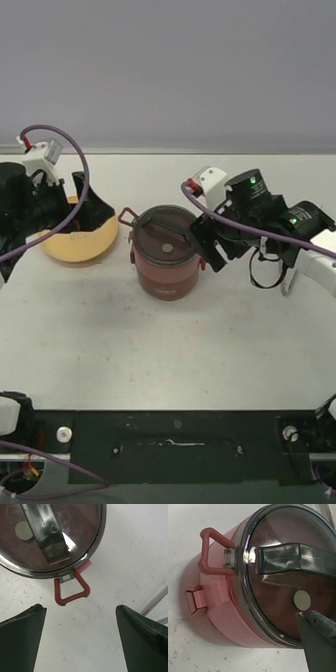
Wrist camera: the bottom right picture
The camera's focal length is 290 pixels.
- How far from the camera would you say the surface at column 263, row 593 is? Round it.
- Approx. 26 centimeters
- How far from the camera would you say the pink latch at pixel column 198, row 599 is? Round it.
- Approx. 30 centimeters
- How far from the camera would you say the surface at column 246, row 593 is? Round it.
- Approx. 25 centimeters
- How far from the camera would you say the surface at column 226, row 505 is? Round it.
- Approx. 47 centimeters
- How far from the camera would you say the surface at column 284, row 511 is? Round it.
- Approx. 28 centimeters
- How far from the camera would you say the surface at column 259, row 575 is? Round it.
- Approx. 25 centimeters
